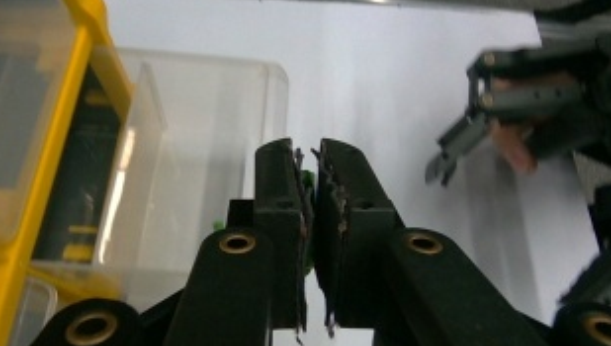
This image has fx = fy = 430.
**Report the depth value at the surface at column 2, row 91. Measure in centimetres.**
Approximately 14.9 cm.

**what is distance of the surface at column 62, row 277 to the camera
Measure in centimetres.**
Somewhere near 18.2 cm.

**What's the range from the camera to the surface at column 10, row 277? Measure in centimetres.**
15.5 cm or so.

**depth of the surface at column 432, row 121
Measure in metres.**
Approximately 0.349 m.

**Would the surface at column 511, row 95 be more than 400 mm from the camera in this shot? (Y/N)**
N

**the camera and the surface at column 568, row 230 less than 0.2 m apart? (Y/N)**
N

